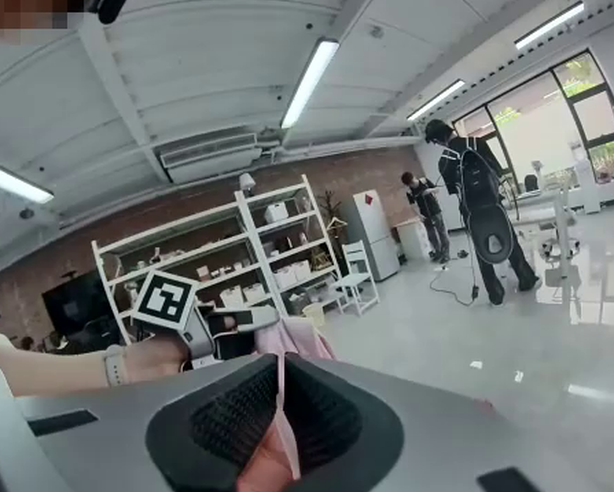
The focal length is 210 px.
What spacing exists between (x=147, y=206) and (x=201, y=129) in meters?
1.823

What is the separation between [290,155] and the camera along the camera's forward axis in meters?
4.031

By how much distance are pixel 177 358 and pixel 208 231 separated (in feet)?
12.084

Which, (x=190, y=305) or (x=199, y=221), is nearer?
(x=190, y=305)

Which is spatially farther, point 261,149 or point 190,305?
point 261,149

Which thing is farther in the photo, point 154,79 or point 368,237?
point 368,237

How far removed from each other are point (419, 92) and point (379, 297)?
390.3 cm

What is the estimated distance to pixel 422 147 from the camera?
19.407ft

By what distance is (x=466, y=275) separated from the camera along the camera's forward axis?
9.715ft

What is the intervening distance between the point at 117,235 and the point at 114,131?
197.6cm

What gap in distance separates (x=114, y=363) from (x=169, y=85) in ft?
8.692

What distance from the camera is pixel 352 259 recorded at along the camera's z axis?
133.77 inches

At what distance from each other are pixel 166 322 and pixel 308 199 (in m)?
3.574

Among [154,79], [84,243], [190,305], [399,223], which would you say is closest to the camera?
[190,305]

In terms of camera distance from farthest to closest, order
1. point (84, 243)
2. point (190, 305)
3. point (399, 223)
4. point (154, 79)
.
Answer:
point (399, 223) > point (84, 243) > point (154, 79) > point (190, 305)

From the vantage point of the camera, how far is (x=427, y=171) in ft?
19.933

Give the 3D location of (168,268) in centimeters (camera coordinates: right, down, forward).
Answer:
(-233.4, 38.5, 302.8)

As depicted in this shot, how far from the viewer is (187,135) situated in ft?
7.374

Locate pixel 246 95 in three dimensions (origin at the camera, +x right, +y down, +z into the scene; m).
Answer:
(-0.750, -2.019, 2.340)

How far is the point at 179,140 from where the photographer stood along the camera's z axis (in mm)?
2462

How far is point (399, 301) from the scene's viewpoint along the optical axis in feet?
9.942

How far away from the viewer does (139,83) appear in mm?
1349

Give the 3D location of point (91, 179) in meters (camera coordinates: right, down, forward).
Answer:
(-3.260, -1.064, 2.110)
